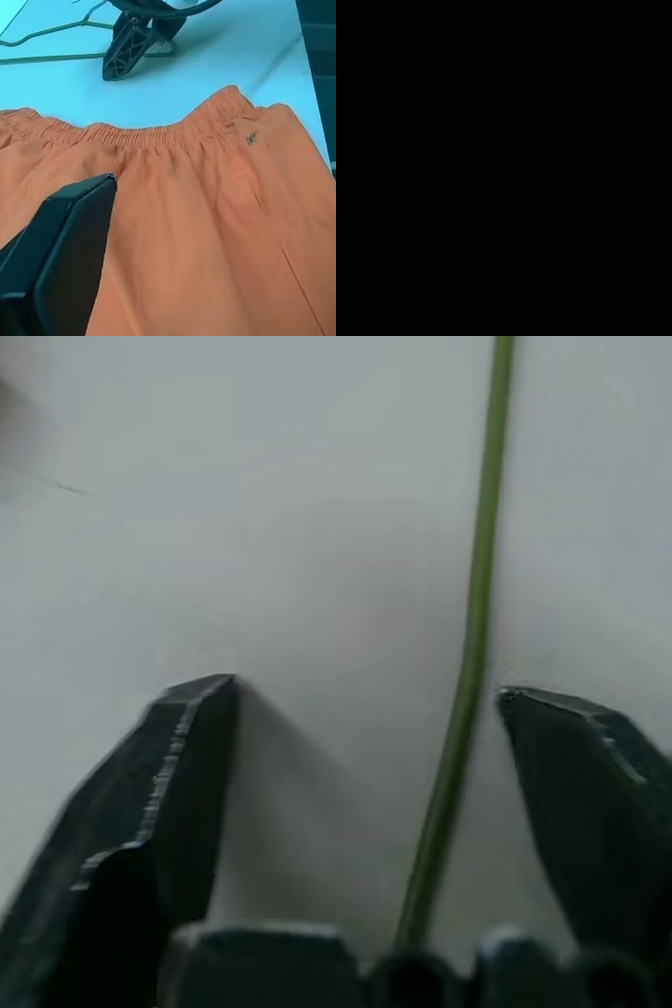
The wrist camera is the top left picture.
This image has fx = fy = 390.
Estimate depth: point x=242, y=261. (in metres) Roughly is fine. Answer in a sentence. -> The z-distance from the camera to point x=242, y=261 is 0.22m.
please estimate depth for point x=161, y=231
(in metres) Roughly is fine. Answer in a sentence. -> Relative to the camera, point x=161, y=231 sits at a depth of 0.24m.
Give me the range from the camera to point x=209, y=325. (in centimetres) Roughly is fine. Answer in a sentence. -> The distance between the lens and point x=209, y=325 is 19cm.
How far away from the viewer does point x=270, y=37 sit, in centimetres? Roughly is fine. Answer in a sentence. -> The estimated depth of point x=270, y=37 from the camera is 39cm.
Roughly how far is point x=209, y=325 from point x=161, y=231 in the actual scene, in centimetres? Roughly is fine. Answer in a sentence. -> A straight line from point x=209, y=325 to point x=161, y=231 would be 7cm long.
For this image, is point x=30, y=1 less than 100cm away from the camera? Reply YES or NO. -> YES.
